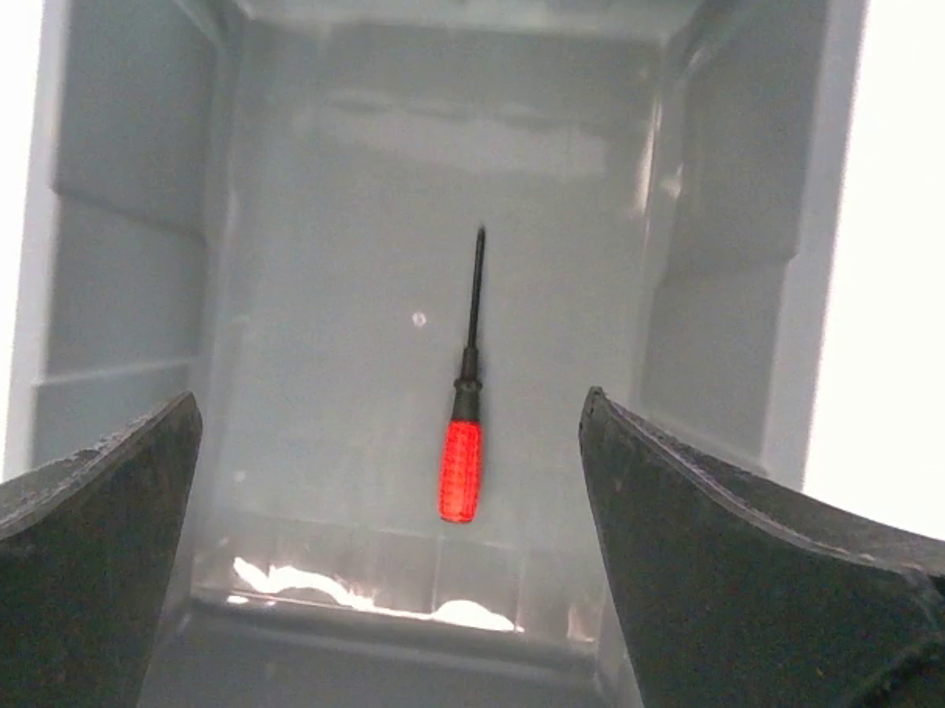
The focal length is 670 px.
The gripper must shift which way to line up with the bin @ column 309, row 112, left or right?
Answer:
Left
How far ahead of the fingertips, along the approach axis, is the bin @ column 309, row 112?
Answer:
27.4 centimeters
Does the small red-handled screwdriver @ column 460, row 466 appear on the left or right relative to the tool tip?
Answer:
Right
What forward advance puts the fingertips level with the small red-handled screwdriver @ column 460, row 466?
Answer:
9.9 centimeters
